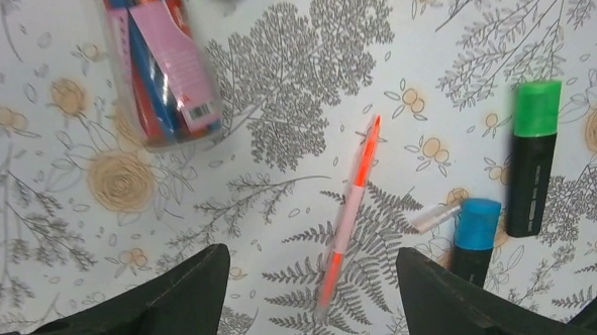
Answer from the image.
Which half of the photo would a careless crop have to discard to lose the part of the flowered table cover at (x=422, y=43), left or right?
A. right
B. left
A
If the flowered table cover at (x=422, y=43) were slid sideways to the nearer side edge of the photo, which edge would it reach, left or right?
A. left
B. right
B
